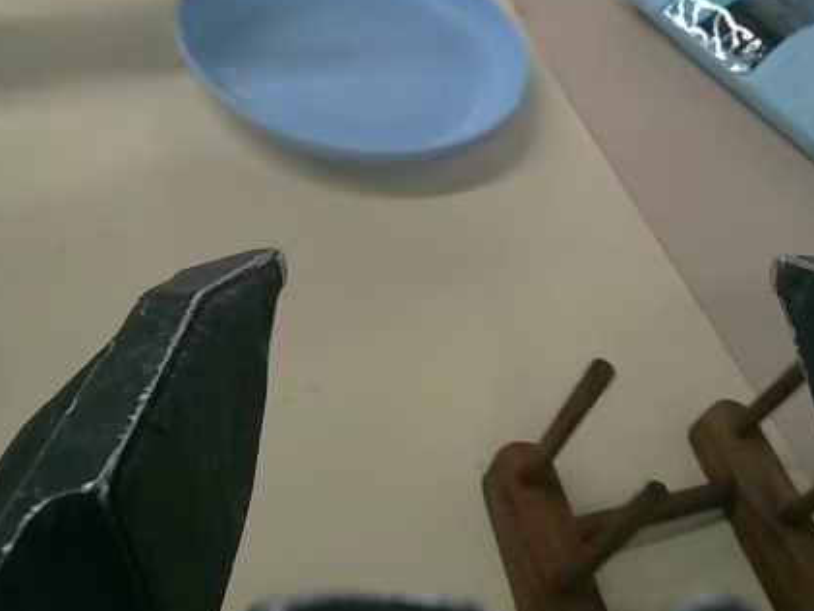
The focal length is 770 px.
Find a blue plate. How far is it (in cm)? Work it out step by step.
Position in the image: (352, 47)
Opposite edges: (181, 7), (523, 92)
Apparent size = √((523 − 181)² + (92 − 7)²) = 352 px
True size ≈ 18.2 cm
Distance from the camera = focal length × true size ÷ apparent size = 770 × 18.2 ÷ 352 = 39.8 cm
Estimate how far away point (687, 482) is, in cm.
30.4
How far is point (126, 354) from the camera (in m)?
0.069
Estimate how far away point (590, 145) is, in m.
0.432
